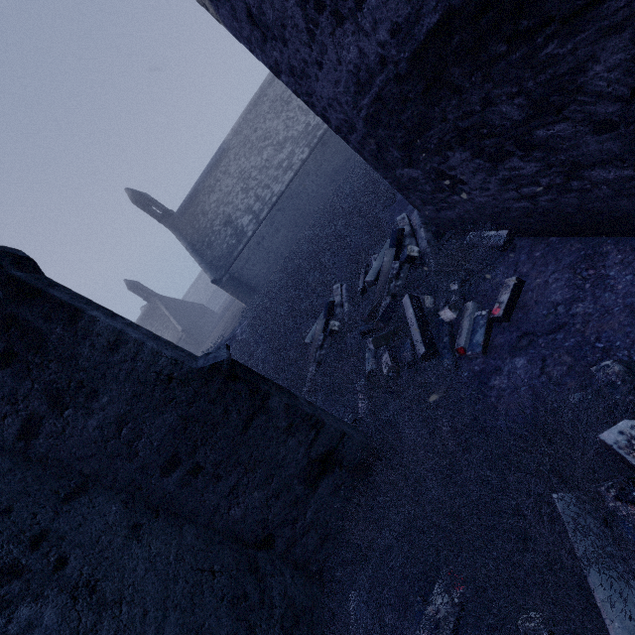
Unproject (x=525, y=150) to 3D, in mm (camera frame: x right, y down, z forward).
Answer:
(1753, -1410, 2678)

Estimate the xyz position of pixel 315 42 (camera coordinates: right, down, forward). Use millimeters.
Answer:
(-25, -2791, 3219)

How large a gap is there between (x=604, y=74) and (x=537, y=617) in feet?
9.79

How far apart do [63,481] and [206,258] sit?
24.1m

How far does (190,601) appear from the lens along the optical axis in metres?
2.13

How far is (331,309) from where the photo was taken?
659 cm

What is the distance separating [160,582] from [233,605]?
1.87ft

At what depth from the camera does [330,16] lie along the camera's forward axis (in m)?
2.75

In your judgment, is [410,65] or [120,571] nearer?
[120,571]

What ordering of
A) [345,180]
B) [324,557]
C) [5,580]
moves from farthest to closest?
[345,180], [324,557], [5,580]

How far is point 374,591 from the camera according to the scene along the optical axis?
269cm

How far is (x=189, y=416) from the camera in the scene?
259cm

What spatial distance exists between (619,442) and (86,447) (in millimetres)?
3360

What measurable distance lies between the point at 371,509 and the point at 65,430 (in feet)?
8.79

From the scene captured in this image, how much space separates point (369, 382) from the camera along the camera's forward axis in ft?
12.9

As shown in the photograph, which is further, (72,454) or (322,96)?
(322,96)

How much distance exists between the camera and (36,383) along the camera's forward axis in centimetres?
223

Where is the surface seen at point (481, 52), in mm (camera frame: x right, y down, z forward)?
(1114, -1801, 2154)

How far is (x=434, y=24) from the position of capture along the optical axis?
219 cm

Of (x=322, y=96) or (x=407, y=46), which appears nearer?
(x=407, y=46)

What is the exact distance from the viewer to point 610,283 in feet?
8.89

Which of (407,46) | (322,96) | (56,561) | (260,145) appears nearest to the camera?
(56,561)

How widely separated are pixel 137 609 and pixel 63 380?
155 centimetres
